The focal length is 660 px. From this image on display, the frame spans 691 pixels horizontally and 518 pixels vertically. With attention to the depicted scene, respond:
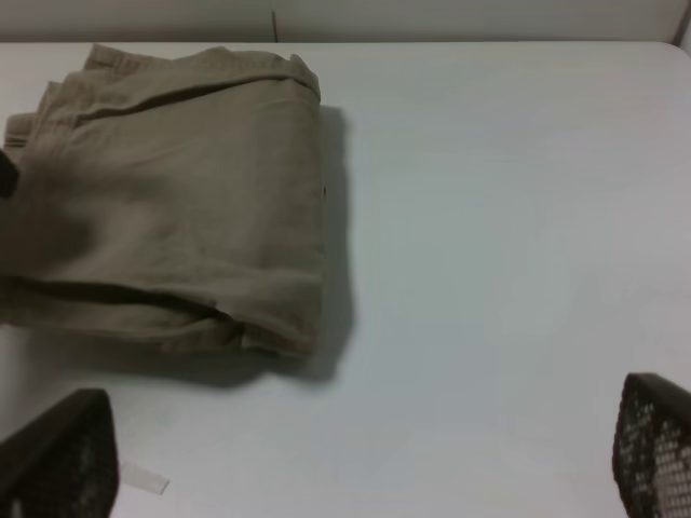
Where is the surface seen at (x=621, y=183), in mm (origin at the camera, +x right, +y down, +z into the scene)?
(220, -61, 534)

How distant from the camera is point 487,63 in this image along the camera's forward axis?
25.19 inches

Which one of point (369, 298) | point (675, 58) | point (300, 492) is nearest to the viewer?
point (300, 492)

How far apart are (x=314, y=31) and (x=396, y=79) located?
116 millimetres

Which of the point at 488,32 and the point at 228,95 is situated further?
the point at 488,32

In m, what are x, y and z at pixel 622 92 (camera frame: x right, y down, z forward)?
(0.252, -0.154, 0.610)

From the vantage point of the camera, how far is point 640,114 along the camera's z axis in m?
0.589

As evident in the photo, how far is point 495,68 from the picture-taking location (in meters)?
0.633

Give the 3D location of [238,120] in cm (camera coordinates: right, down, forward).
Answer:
(-8.6, -10.9, 51.4)

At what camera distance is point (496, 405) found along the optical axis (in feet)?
1.344

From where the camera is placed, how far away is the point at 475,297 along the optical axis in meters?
0.463

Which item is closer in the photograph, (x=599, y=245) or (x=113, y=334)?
(x=113, y=334)

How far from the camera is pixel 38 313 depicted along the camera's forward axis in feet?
1.348

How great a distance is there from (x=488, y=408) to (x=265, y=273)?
0.162m

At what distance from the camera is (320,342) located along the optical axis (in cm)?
43.9

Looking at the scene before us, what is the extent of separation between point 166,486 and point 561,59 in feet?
1.706

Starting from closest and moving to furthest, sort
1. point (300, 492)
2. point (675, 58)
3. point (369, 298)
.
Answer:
point (300, 492) < point (369, 298) < point (675, 58)

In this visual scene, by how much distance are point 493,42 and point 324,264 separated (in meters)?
0.353

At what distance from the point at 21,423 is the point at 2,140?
0.905 ft

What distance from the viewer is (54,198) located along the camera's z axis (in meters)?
0.471

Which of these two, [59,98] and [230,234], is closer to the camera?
[230,234]

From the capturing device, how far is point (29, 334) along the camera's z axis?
445 millimetres

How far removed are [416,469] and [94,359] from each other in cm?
21.8
